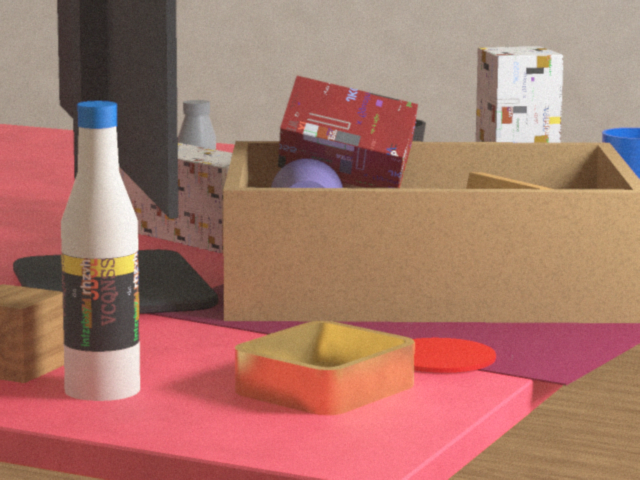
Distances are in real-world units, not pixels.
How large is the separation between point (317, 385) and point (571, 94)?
12.029 feet

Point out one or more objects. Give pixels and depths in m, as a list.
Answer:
- cube (30, 332): 1.627 m
- tray (324, 384): 1.542 m

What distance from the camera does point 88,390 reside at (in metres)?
1.580

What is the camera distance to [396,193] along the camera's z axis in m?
1.789

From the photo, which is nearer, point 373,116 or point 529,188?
point 529,188

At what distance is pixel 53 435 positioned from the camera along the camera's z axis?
1497 millimetres

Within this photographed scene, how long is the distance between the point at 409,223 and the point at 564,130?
340.0cm

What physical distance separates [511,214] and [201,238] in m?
0.428

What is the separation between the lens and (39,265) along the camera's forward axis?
197.9cm

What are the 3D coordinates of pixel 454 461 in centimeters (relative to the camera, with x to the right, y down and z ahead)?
(10.0, 16.5, 149.4)

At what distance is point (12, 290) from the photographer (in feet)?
5.489

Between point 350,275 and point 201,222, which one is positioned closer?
point 350,275

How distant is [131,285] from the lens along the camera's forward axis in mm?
1576

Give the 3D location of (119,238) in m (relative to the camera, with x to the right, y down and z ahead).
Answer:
(-0.155, -0.001, 1.559)

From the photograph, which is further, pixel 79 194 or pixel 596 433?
pixel 596 433

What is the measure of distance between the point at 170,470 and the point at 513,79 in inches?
30.18

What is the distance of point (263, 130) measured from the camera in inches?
201.25

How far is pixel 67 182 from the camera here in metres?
2.458
